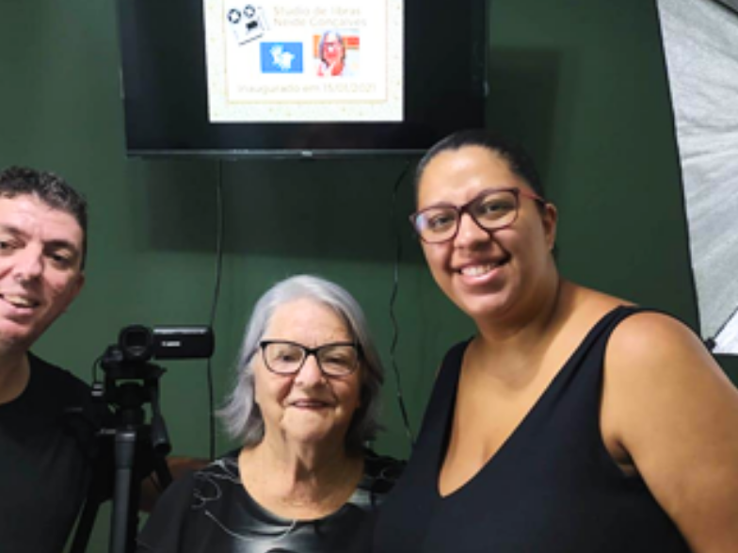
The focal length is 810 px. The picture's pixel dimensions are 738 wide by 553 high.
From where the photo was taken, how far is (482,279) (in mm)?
1122

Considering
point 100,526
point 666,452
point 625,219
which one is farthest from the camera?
point 625,219

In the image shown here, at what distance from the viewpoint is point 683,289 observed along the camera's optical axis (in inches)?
90.4

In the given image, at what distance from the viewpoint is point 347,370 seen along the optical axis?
4.26 ft

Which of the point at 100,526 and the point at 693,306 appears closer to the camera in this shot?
the point at 100,526

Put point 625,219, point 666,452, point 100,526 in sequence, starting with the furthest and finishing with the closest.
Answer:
point 625,219 → point 100,526 → point 666,452

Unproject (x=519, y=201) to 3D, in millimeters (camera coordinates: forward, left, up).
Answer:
(1126, -208, 104)

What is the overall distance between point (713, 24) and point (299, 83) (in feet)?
2.94

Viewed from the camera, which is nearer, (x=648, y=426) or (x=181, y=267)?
(x=648, y=426)

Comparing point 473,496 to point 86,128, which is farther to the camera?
point 86,128

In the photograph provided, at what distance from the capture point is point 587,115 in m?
2.26

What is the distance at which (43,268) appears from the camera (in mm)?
1297

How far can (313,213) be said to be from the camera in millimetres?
2179

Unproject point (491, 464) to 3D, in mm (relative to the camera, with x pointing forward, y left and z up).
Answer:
(1094, -166, -254)

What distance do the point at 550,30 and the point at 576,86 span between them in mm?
169

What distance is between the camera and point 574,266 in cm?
226

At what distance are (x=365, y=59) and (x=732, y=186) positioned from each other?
0.86m

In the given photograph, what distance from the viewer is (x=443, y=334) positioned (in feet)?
7.26

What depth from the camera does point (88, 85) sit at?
6.83 feet

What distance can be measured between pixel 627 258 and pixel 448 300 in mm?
522

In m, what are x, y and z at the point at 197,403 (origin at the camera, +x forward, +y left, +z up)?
(2.15, 0.46, -0.34)

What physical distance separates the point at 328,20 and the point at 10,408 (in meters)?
1.09

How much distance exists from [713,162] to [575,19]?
86 centimetres
